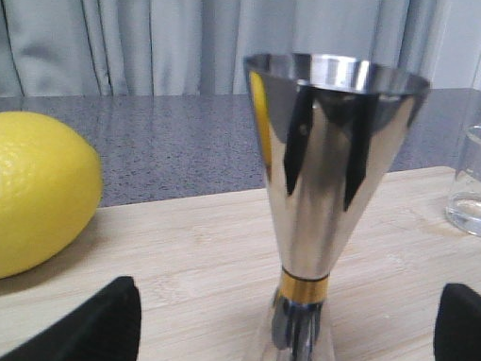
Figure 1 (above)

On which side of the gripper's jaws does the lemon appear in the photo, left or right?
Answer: left
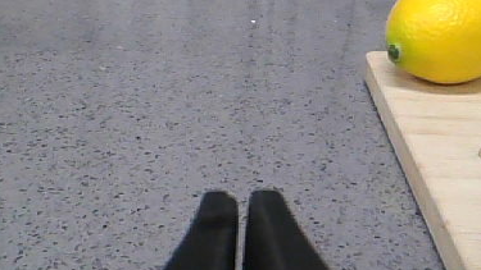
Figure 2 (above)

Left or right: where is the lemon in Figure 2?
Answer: right
